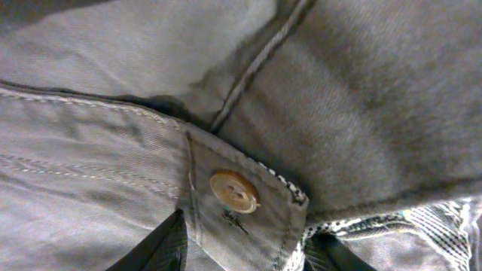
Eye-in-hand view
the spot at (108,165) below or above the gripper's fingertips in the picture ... above
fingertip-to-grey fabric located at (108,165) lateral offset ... left: 0.04 m
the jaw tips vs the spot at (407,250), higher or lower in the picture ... higher
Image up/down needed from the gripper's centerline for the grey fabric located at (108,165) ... up
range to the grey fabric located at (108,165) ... 0.08 m
